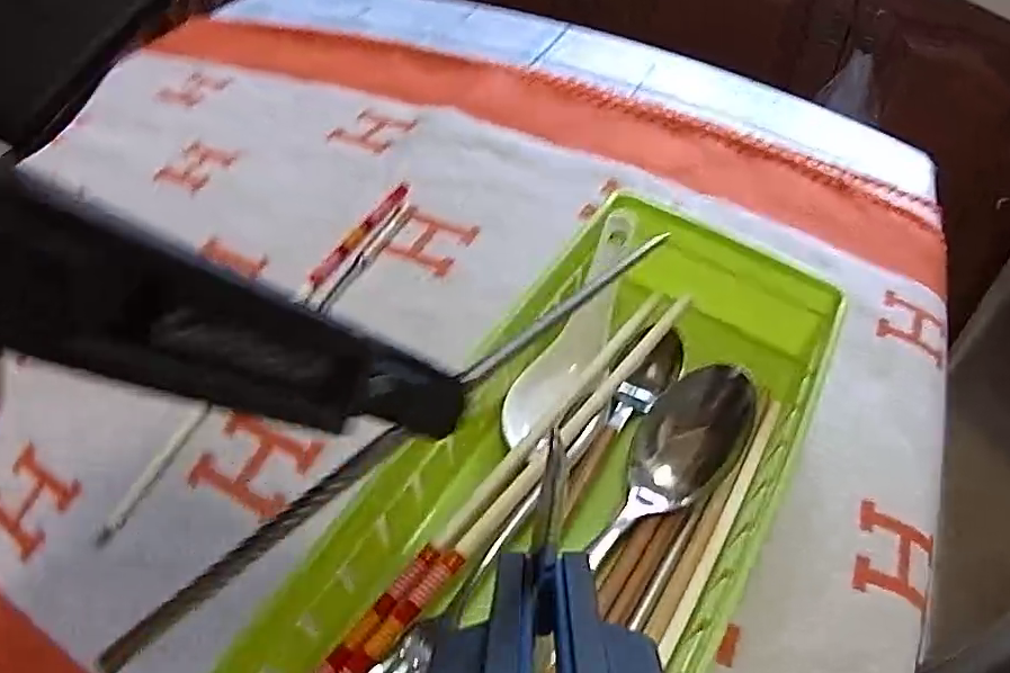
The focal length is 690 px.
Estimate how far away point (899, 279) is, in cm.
36.9
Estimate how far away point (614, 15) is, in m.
0.896
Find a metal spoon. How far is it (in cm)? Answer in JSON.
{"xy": [696, 427], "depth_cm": 25.1}
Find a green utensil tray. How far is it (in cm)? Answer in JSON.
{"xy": [765, 315], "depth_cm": 31.3}
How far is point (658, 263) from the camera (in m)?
0.324
